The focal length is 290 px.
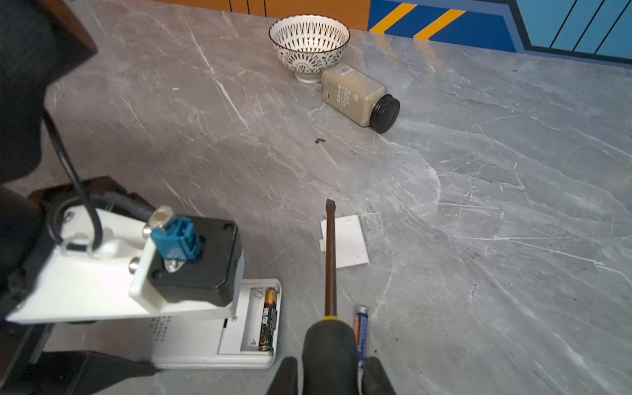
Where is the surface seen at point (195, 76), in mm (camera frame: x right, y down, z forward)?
(-181, -171, 460)

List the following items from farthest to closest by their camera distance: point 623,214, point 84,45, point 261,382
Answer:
point 623,214
point 261,382
point 84,45

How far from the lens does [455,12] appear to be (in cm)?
50.6

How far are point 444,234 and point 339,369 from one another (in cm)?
23.7

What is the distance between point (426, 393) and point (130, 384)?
209mm

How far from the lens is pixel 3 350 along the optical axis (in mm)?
126

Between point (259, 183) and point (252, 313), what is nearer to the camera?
point (252, 313)

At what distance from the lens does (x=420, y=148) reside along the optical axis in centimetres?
36.2

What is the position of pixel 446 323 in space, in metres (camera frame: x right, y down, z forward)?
(0.107, 0.097, 0.233)

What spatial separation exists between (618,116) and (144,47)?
0.745m

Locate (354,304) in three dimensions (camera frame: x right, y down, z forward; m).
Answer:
(0.033, 0.084, 0.245)

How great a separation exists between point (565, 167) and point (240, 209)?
0.384 metres

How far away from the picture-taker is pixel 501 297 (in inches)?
9.68

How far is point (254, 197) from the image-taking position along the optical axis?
315 mm

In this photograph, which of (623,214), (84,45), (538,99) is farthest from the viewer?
(538,99)

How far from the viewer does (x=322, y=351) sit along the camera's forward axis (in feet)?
0.291

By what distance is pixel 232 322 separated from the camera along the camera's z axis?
0.226 metres

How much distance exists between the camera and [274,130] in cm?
38.2

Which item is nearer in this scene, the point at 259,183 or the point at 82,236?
the point at 82,236

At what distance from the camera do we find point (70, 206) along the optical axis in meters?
0.160

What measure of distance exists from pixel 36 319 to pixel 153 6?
2.223 feet

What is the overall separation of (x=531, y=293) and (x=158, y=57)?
1.923 ft
